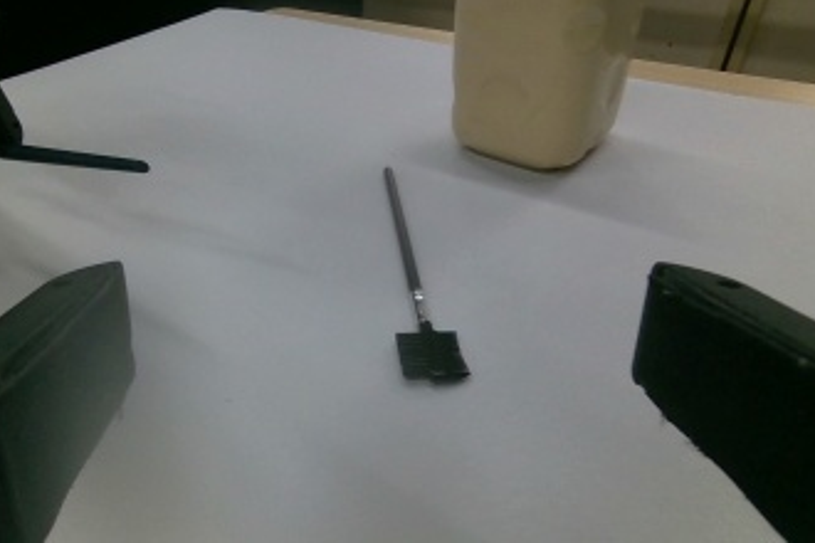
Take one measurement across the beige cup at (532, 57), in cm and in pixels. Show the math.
True span ≈ 9.2 cm
Edges: (454, 55), (627, 60)
Span in pixels = √((627 - 454)² + (60 - 55)²) = 173 px
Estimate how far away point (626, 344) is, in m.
0.21
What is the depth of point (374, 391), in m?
0.20
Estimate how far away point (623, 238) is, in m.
0.26
